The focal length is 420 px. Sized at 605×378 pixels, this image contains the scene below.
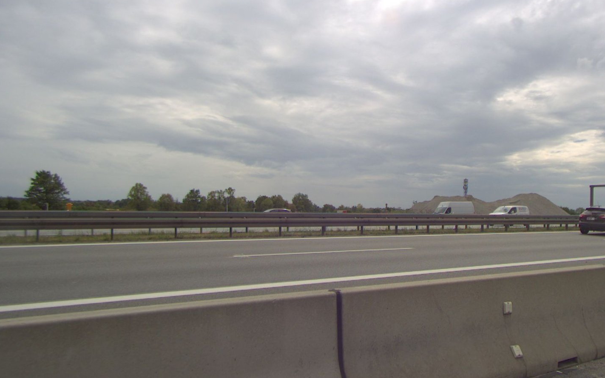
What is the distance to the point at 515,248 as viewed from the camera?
42.0ft

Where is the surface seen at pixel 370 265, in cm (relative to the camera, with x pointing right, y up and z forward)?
(153, -165, 929)

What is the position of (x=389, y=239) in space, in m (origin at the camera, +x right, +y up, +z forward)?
(3.20, -1.79, 15.05)

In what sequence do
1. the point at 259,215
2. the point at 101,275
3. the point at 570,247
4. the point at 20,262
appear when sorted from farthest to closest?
the point at 259,215 → the point at 570,247 → the point at 20,262 → the point at 101,275

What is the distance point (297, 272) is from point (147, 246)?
5661 mm

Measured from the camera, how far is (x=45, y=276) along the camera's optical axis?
25.0 feet

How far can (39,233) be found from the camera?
600 inches

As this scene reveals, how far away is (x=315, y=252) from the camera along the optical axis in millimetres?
11313

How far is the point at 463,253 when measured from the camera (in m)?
11.4

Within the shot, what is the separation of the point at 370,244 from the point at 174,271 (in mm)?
7167

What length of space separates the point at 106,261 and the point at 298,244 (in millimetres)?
5692

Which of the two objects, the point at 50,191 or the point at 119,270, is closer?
the point at 119,270

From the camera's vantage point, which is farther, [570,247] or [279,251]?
[570,247]

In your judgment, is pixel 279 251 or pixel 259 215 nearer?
pixel 279 251

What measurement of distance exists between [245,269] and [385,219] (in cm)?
1173

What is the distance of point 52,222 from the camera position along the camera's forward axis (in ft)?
44.7

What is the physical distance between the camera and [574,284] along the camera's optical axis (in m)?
4.04

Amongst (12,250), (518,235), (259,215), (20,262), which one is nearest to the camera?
(20,262)

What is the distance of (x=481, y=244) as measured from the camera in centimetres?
1373

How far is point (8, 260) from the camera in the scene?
9597 millimetres

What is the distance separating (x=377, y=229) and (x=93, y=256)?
40.7 feet

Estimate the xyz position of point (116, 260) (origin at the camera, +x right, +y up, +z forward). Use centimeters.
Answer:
(-404, -150, 957)

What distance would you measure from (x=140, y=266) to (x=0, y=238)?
721cm
